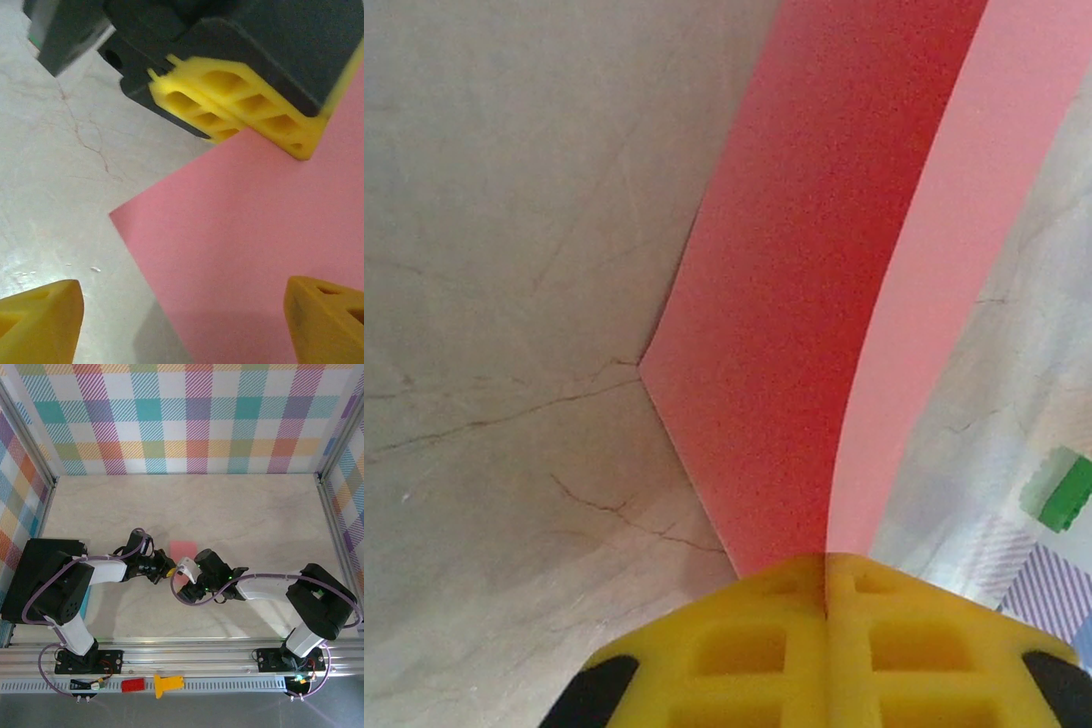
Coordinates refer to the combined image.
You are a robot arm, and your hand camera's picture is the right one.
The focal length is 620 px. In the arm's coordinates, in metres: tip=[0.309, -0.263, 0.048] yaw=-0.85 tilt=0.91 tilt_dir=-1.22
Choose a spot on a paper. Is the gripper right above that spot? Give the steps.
Paper: pixel (814, 288)
Spot straight below the gripper: (757, 536)
Gap right in the image ≈ 0.012 m
Gap up in the image ≈ 0.044 m
Image right, in the arm's axes = (cos(yaw), sin(yaw)) = (cos(-0.85), sin(-0.85)) = (0.660, -0.751)
Image up, in the arm's axes = (-sin(yaw), cos(yaw)) = (0.751, 0.660)
Move = gap right × image right + gap up × image up = 0.012 × (0.660, -0.751) + 0.044 × (0.751, 0.660) = (0.041, 0.020) m
Goal = tip + move = (0.309, -0.263) + (0.041, 0.020) = (0.350, -0.243) m
Length of the move = √(0.041² + 0.020²) = 0.046 m
Lined up (within 0.02 m)? 0.046 ≥ 0.02, so no
